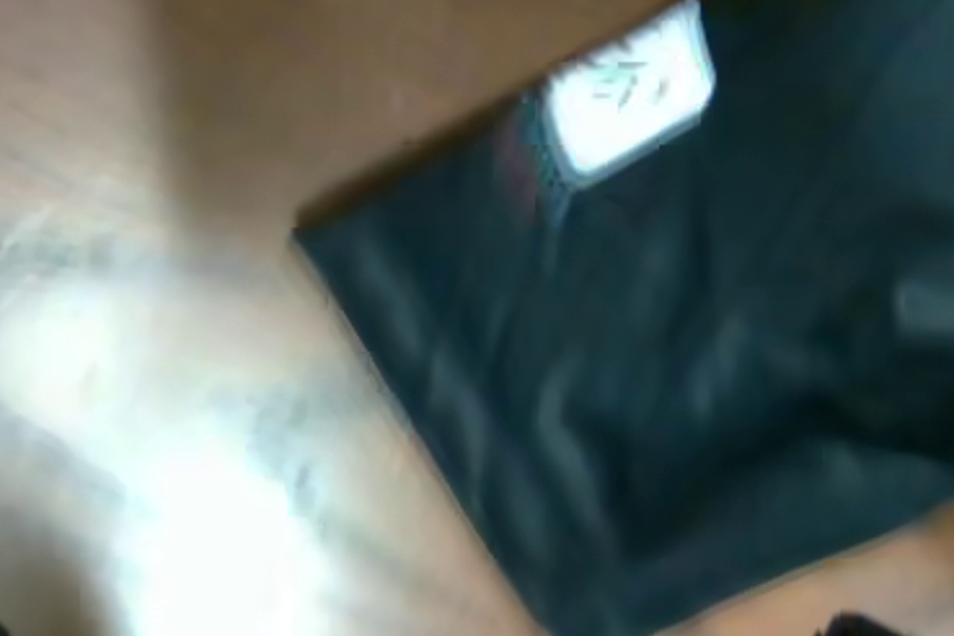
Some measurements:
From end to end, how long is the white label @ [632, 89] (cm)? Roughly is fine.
~4 cm
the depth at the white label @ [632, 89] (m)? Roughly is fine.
~0.19 m
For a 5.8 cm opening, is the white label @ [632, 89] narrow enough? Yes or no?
Yes
